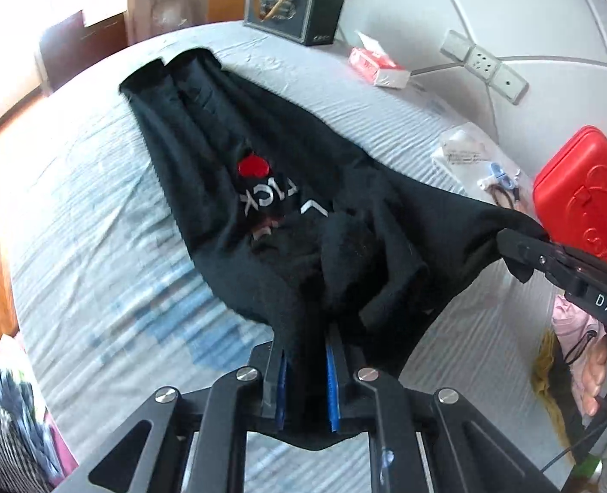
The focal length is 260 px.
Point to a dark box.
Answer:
(292, 9)

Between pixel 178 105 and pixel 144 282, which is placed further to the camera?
pixel 178 105

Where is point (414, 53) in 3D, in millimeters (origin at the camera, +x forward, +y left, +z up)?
(568, -321, 570)

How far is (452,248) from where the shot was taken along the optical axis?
0.520 feet

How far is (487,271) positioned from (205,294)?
1.034ft

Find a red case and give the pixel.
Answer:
(580,198)

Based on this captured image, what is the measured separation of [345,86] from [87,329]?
52.1 cm

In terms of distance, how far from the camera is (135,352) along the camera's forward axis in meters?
0.169

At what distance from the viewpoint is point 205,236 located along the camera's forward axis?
22.3 cm

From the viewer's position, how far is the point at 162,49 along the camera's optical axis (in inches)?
17.69

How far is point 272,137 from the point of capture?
29.7 centimetres

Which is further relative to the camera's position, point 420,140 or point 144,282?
point 420,140

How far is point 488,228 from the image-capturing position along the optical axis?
5.85 inches

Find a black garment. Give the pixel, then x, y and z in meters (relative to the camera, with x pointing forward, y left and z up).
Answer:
(262,172), at (0.270, 0.043, 0.078)

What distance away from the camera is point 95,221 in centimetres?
21.6

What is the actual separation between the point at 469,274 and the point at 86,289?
31.7cm

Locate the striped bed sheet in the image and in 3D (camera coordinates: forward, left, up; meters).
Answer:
(90, 207), at (0.223, 0.239, 0.047)

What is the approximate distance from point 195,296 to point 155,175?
0.153 meters

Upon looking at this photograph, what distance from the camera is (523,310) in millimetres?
250

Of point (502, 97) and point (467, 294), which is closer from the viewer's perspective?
point (467, 294)

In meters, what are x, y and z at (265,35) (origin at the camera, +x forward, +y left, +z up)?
(0.539, 0.104, 0.571)
